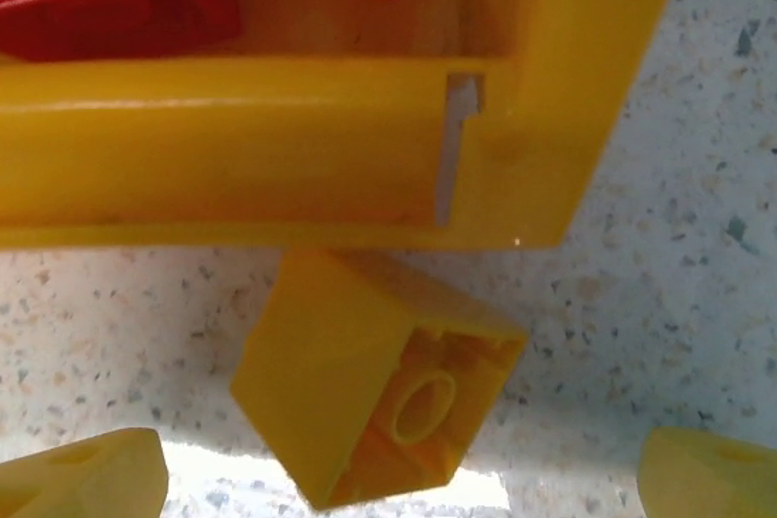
- Up or down relative to the camera picture to get the arm pointing at the overturned yellow brick near x=378, y=388?
= up
- How far must I translate sideways so my jaws align with the overturned yellow brick near x=378, y=388, in m?
= left: 0.003
